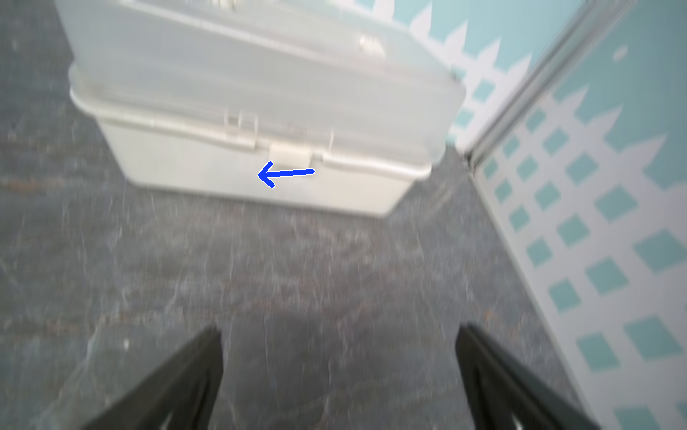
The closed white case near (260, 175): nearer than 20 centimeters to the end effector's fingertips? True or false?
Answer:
True.
